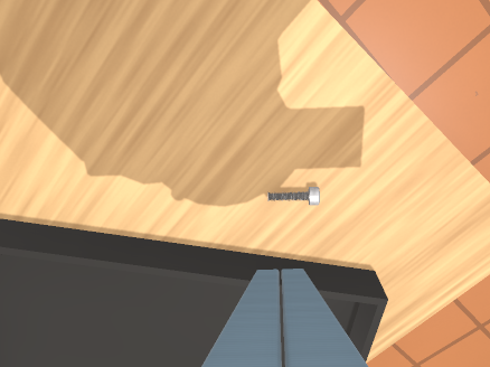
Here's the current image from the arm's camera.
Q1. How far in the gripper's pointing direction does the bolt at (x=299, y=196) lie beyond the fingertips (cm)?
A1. 4.4

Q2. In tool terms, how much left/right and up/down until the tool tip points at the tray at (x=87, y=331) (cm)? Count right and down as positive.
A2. [-9.4, 6.7]

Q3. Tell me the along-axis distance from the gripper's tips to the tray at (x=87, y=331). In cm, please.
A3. 4.7

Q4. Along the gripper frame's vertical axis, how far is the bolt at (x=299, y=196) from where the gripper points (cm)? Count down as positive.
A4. -0.7

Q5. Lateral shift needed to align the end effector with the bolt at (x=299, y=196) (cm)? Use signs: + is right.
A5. 0.8

